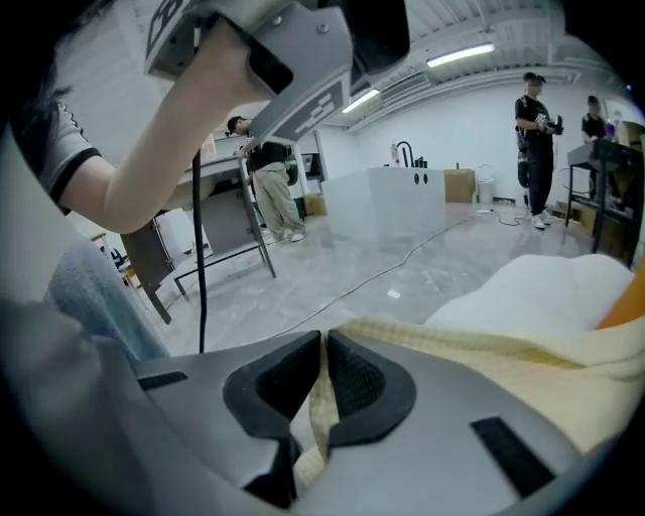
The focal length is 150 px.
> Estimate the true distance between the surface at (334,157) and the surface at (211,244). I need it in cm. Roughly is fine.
480 cm
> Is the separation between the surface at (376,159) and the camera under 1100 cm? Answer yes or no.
Yes
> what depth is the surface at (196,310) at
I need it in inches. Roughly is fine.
29 in
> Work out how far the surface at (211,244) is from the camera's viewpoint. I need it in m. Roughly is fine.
1.03 m
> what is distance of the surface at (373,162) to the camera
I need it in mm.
4483 mm
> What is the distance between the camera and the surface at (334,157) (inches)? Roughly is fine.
175 in
